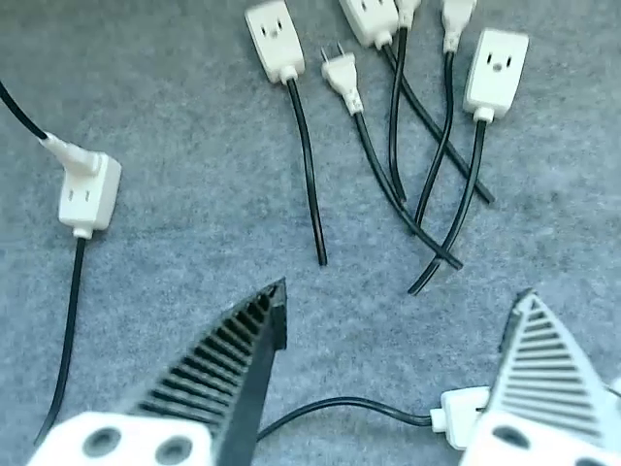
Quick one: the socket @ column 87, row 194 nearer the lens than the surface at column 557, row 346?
No
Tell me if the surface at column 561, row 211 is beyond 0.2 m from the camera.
Yes
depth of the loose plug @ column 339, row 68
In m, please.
I'd say 0.300 m.
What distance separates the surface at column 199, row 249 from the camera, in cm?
Around 29.0 cm.
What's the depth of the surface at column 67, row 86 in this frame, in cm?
The depth is 33.4 cm.
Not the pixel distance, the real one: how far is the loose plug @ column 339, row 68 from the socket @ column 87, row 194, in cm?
Around 18.8 cm.
